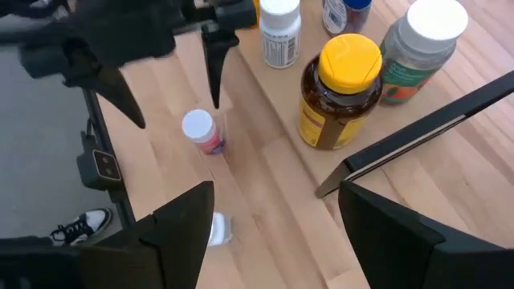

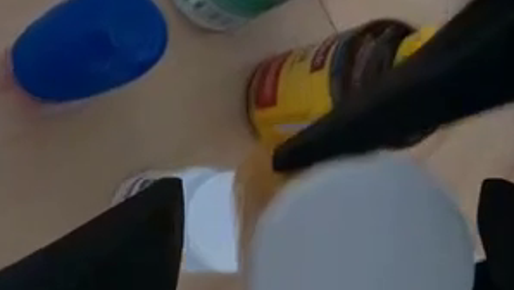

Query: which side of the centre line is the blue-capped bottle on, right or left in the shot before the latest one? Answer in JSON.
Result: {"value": "right"}
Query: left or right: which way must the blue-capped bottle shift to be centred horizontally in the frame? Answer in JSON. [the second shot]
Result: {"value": "right"}
